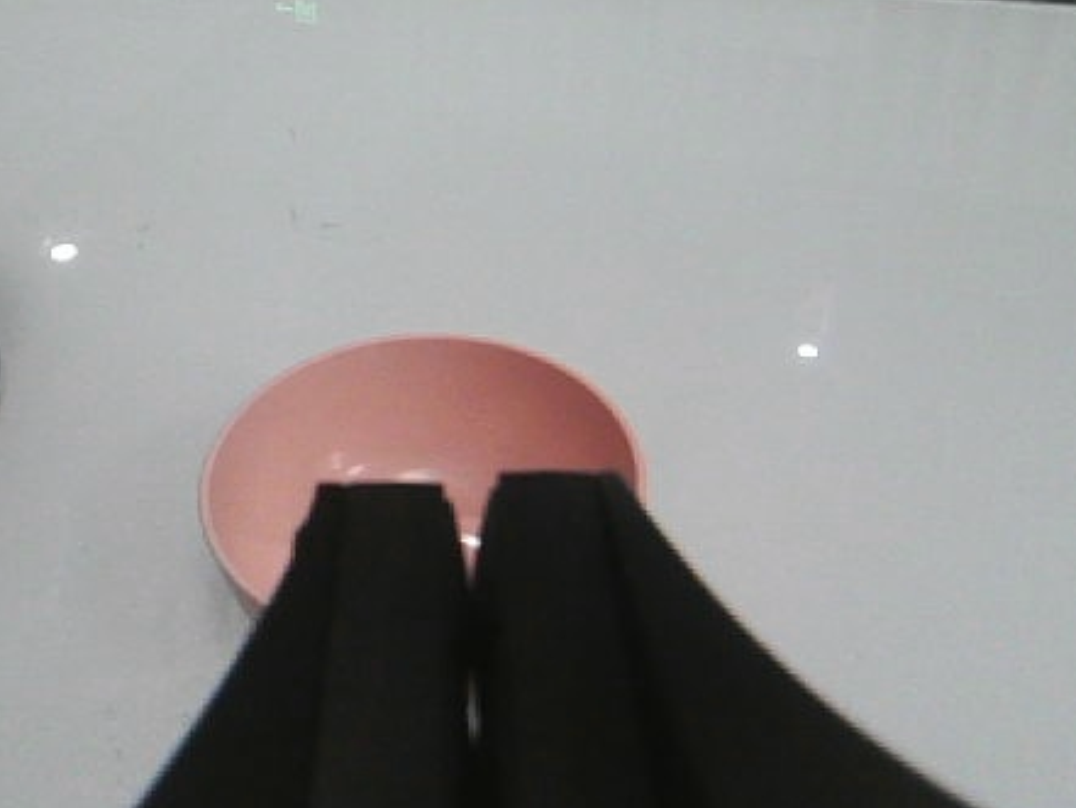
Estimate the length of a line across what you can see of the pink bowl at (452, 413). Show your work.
Real size ~ 13.3 cm
Edges: (200, 501), (605, 401)
Size in pixels = sqrt((605 - 200)**2 + (501 - 401)**2) = 417 px
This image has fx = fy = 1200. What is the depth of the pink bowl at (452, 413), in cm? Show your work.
Distance = focal length * real size / size in pixels = 1200 * 13.3 / 417 = 38.3 cm
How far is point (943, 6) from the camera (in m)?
0.827
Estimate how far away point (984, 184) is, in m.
0.623
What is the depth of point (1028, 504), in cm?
43.0
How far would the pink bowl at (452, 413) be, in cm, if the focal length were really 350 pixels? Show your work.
Distance = focal length * real size / size in pixels = 350 * 13.3 / 417 = 11.2 cm
